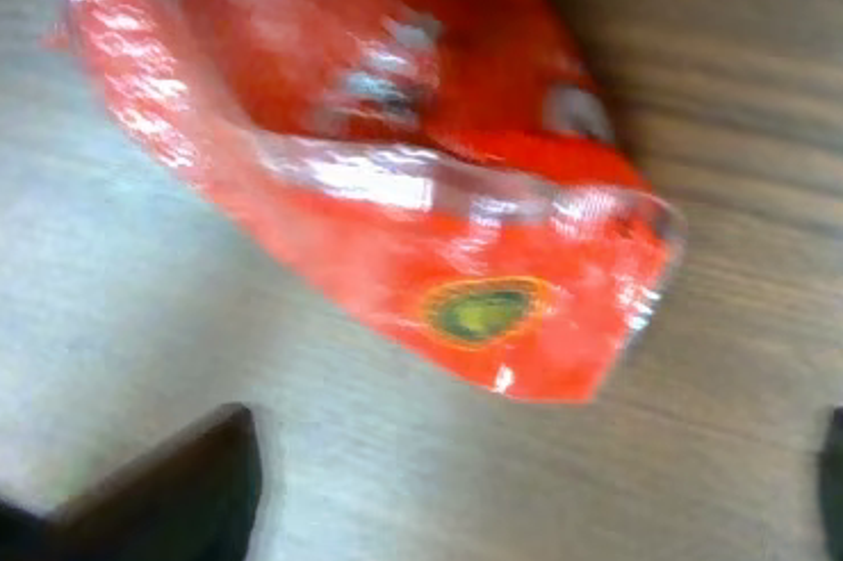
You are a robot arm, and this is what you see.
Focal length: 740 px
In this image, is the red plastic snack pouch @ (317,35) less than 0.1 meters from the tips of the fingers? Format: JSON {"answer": true}
